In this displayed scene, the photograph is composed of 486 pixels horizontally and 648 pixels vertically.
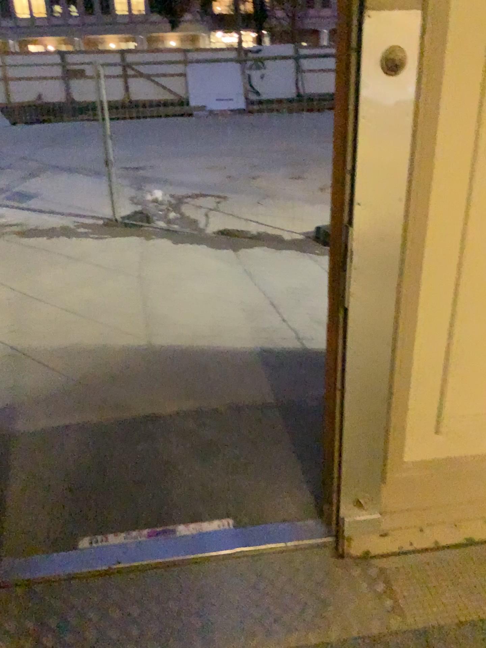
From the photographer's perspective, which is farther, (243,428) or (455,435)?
(243,428)

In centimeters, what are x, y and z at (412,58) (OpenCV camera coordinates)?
(39, -59, 122)

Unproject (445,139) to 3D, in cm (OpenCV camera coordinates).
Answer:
(50, -43, 131)

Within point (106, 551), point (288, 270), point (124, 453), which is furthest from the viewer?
point (288, 270)

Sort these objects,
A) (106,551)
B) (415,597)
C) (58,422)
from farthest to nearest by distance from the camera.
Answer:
(58,422), (106,551), (415,597)

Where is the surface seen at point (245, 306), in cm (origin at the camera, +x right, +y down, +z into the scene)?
(3, -8, 392)

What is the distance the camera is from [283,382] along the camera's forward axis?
2812mm

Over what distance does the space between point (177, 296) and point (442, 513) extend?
2823mm

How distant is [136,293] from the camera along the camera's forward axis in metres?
4.35

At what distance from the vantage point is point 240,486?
2086 mm

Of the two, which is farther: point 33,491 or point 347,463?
point 33,491

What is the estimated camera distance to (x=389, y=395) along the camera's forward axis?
1579 millimetres

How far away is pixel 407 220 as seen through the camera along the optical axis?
54.1 inches

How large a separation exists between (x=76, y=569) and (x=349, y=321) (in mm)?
1198

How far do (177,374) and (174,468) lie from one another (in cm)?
82

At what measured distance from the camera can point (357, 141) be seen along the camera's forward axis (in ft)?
4.18

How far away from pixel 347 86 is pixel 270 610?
1493 mm

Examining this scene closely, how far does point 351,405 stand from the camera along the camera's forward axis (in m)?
1.58

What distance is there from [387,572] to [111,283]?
349cm

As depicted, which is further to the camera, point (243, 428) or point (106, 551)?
point (243, 428)

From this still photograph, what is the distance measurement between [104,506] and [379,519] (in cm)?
100

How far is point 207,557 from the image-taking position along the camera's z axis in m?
1.79

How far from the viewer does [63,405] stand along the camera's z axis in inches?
107
